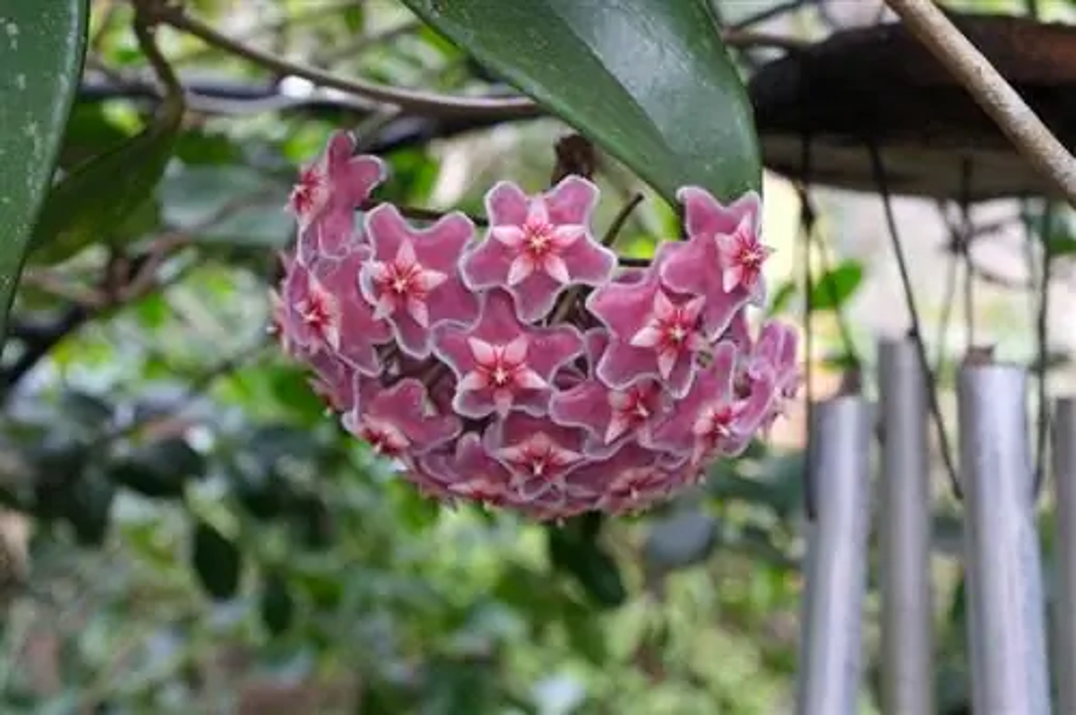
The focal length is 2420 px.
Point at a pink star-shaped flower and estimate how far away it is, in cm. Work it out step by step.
Position in the image: (539, 246)
Edge pixels: (472, 287), (597, 199)
Apparent span = sqrt((597 - 472)^2 + (287 - 199)^2) = 153 px
True span: about 2.0 cm
Depth = focal length * true span / apparent span = 2420 * 2.0 / 153 = 31.6 cm
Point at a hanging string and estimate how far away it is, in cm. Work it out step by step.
Position in the image: (911, 313)
Edge pixels: (872, 141), (958, 498)
Apparent span = sqrt((958 - 872)^2 + (498 - 141)^2) = 367 px
True span: about 5.7 cm
Depth = focal length * true span / apparent span = 2420 * 5.7 / 367 = 37.6 cm
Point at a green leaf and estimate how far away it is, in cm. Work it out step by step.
Position in the image: (108, 190)
Edge pixels: (35, 261), (183, 104)
Apparent span = sqrt((183 - 35)^2 + (261 - 104)^2) = 216 px
True span: about 3.3 cm
Depth = focal length * true span / apparent span = 2420 * 3.3 / 216 = 37.0 cm
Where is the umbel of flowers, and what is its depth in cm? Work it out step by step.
Position in the image: (530, 341)
Edge pixels: (276, 293), (793, 393)
Apparent span = sqrt((793 - 276)^2 + (393 - 293)^2) = 527 px
True span: about 6.9 cm
Depth = focal length * true span / apparent span = 2420 * 6.9 / 527 = 31.7 cm
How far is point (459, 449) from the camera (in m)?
0.33
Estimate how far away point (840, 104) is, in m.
0.37
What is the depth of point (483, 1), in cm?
29.7
